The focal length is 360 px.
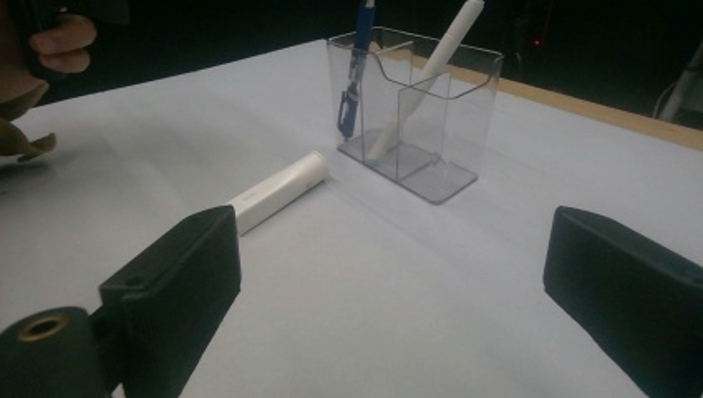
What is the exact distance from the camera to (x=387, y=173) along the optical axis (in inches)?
11.94

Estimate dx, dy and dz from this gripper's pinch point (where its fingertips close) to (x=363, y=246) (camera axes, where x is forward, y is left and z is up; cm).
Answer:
(13.4, 0.0, -2.6)

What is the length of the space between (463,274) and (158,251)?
0.622 feet

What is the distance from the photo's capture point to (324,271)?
0.23 meters

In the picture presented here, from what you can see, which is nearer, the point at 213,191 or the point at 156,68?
the point at 213,191

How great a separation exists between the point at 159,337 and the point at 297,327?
14.6 cm

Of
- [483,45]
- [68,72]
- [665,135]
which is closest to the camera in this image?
[68,72]

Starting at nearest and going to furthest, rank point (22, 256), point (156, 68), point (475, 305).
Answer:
point (475, 305) < point (22, 256) < point (156, 68)

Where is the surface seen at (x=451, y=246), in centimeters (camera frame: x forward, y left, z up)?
(24.3, -6.7, -3.2)

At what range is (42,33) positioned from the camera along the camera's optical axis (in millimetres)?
266

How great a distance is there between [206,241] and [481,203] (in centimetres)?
24.1

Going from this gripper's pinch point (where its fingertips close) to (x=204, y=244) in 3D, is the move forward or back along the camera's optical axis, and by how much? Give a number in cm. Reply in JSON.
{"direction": "back", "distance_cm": 3.7}

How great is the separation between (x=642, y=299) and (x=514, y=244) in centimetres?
18.3

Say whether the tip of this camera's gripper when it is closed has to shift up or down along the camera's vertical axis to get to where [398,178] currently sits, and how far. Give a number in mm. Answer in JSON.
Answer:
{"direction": "up", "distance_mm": 23}

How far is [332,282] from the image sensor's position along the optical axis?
0.730ft

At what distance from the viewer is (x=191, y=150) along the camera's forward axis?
0.36 meters

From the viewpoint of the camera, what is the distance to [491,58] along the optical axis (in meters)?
0.25

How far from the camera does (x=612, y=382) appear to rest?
0.17 m

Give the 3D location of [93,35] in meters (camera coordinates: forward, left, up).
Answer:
(0.292, 0.211, 0.133)

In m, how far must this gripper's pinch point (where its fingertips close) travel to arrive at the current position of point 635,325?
0.07

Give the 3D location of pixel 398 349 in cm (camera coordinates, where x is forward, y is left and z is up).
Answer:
(18.6, -2.4, -7.8)

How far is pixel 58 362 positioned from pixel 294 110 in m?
0.41

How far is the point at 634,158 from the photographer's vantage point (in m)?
0.32

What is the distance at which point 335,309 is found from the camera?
0.679 ft

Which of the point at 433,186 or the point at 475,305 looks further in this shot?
the point at 433,186

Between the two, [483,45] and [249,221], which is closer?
[249,221]
